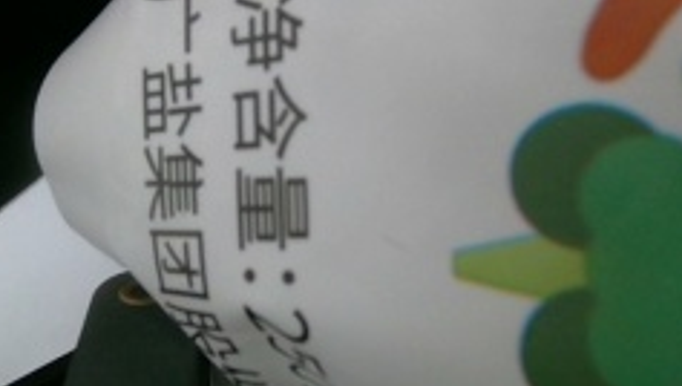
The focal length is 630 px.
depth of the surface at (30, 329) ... 12.2 inches.
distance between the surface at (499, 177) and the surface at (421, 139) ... 0.3 inches.
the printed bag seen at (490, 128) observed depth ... 2.0 inches.
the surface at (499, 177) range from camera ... 2.0 inches.
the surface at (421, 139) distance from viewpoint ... 2.1 inches.
